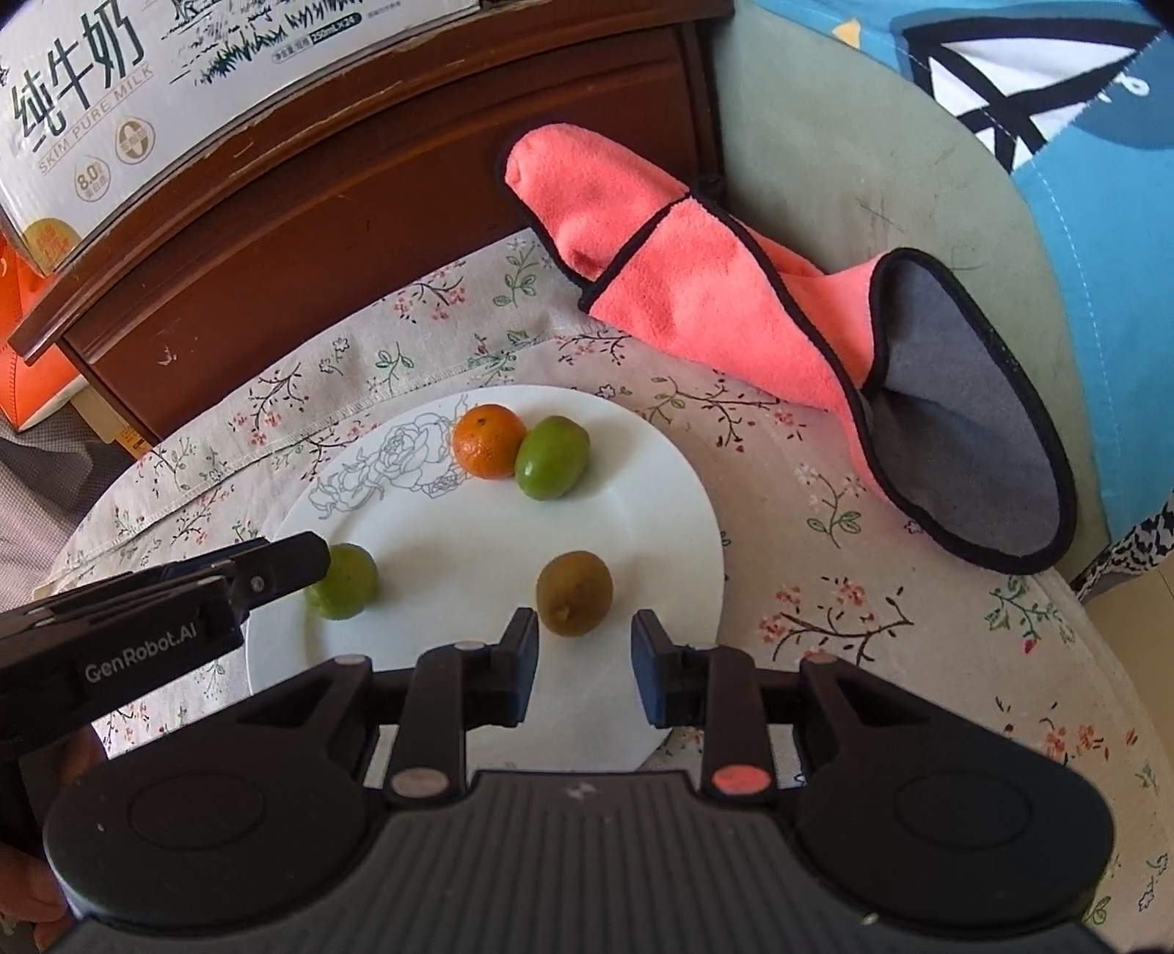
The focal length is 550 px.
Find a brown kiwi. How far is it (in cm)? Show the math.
Position in the image: (572, 594)
Opposite edges: (574, 551), (574, 636)
Apparent size = 636 - 551 = 85 px
Physical size: about 2.8 cm
Depth = focal length * physical size / apparent size = 550 * 2.8 / 85 = 18.1 cm
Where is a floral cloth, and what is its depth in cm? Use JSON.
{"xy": [825, 568], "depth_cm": 19.0}
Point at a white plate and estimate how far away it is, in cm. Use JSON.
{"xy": [458, 548], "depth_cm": 22.7}
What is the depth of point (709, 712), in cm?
7.5
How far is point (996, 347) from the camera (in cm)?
16.3
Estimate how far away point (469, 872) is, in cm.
4.3
